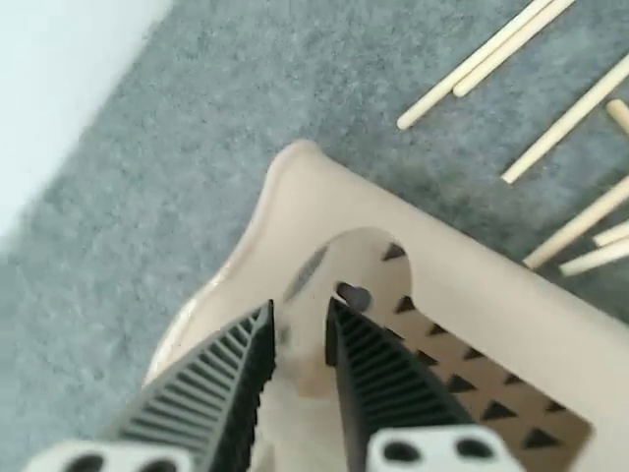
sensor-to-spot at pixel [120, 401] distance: 22.3 cm
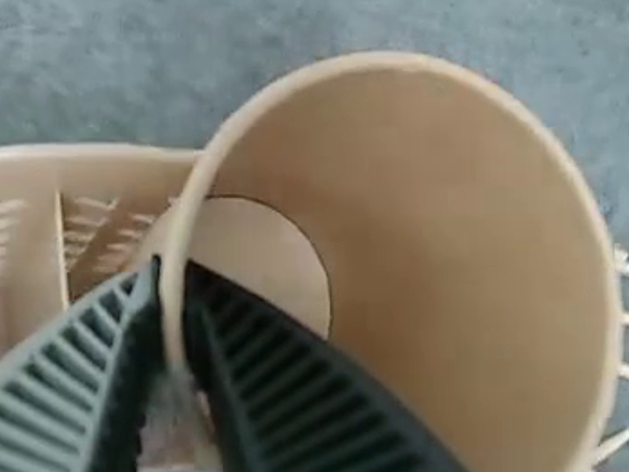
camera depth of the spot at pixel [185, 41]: 37.7 cm
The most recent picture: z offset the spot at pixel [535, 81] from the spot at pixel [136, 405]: 33.7 cm
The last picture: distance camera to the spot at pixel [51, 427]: 9.5 cm
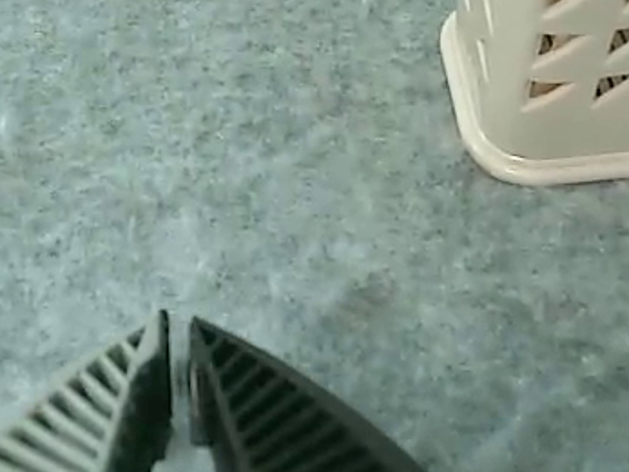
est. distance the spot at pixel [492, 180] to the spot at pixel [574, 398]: 5.4 cm
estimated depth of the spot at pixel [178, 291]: 18.9 cm
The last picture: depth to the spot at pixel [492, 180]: 20.1 cm
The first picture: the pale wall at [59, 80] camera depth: 23.9 cm
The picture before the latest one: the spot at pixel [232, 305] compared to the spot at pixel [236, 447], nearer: the spot at pixel [236, 447]
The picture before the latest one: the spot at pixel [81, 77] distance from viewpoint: 35.5 cm
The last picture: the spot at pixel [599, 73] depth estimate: 17.6 cm
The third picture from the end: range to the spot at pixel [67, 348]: 23.8 cm
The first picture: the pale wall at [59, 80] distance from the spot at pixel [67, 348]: 14.3 cm
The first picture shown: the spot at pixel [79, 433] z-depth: 22.7 cm
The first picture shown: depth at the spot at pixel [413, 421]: 8.1 cm
